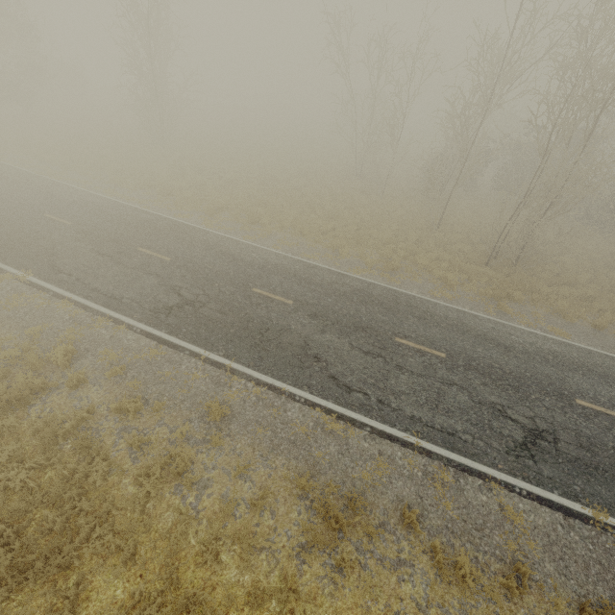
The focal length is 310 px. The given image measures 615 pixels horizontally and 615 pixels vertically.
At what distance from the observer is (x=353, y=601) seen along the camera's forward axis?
18.7 feet

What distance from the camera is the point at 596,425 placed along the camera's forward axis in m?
9.18

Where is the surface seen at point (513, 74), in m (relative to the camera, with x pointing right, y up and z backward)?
(11.12, 12.57, -16.59)

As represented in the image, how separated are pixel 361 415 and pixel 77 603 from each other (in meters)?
6.73

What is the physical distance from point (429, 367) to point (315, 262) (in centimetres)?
735

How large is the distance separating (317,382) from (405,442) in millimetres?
2868

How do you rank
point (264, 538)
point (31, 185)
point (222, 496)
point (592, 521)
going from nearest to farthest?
point (264, 538), point (222, 496), point (592, 521), point (31, 185)

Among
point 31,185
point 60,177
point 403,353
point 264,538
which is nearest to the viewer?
point 264,538

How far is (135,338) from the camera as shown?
991 centimetres

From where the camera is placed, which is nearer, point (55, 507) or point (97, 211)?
point (55, 507)

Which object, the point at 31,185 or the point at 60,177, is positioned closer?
the point at 31,185

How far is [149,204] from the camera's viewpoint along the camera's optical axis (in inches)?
723

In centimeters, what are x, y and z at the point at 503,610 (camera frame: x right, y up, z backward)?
(370, -573, -582)

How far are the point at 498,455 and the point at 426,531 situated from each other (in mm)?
3004

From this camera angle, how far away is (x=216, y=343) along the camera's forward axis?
998cm

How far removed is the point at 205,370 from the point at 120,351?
272 cm

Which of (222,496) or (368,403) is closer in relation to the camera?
(222,496)

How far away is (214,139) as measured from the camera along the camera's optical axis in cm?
3288

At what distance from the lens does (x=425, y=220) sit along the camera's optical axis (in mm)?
21188

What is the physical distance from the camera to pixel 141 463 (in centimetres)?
707

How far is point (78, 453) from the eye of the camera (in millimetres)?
7141
